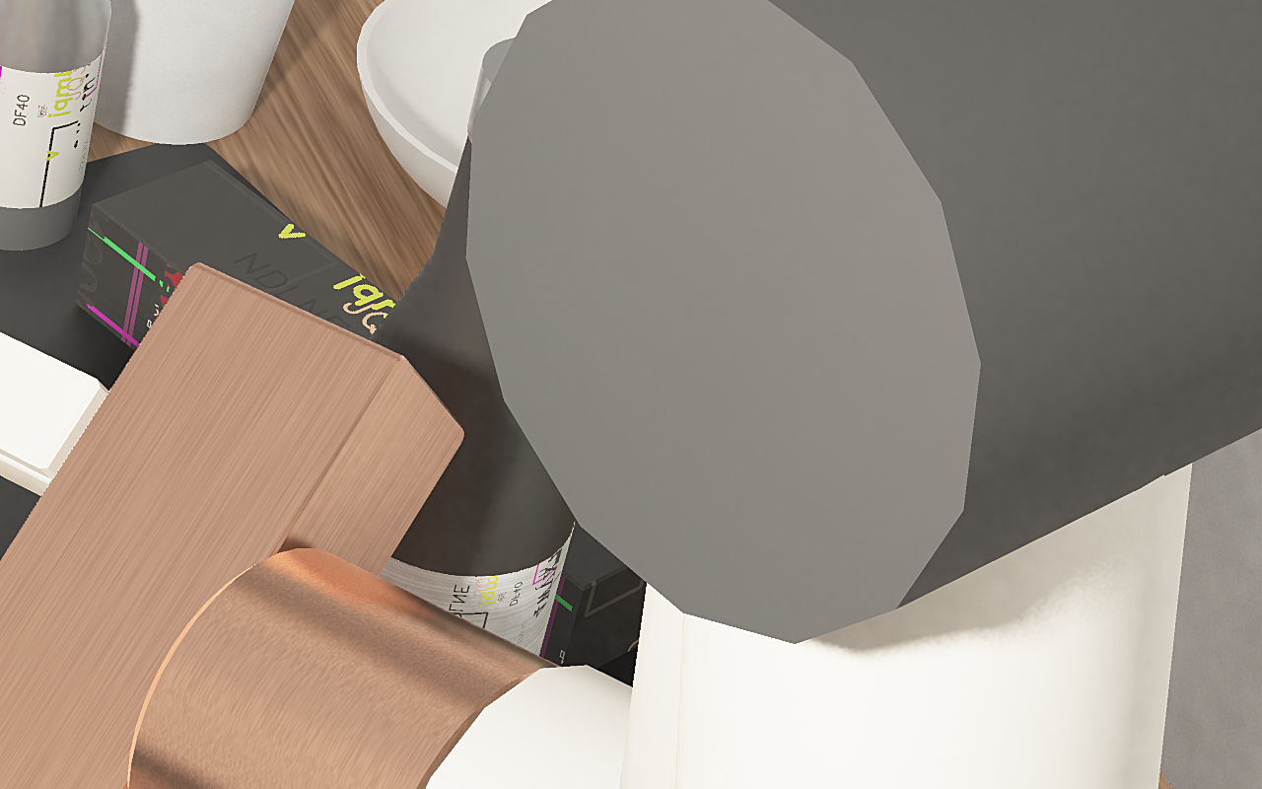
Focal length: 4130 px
Question: distance from camera to the spot at (505, 353) in cm? A rough figure will do. Digits only.
Answer: 62

Question: For this image, determine the depth of the spot at (614, 605). Give it in cm. A rough figure will do. Digits only.
Answer: 108

Question: distance the spot at (275, 251) and the spot at (440, 310)
Give it in cm. A rough figure will do. Digits only.
Answer: 25

